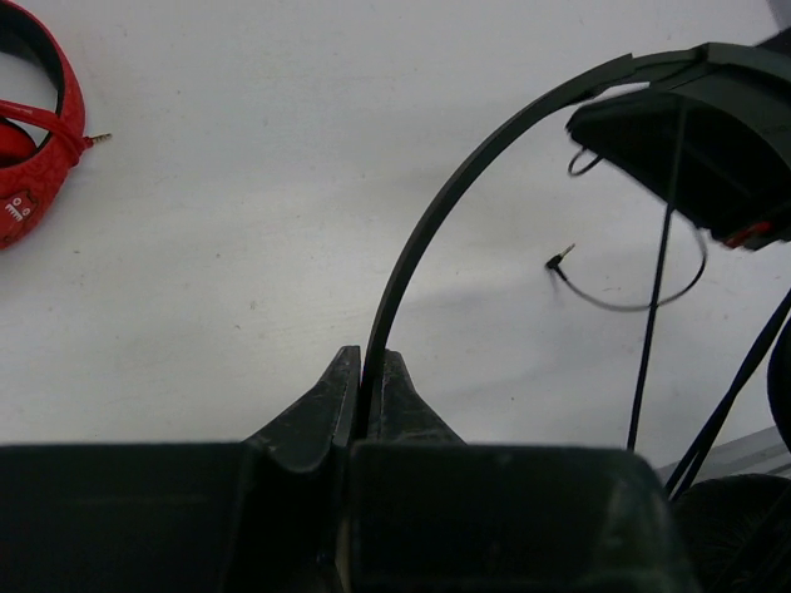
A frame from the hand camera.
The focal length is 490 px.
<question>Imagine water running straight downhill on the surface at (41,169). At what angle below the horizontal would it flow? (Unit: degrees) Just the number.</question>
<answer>78</answer>
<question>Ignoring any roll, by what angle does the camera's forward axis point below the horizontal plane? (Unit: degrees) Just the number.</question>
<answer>71</answer>
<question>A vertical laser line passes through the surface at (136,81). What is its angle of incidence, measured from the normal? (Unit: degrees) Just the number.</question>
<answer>0</answer>
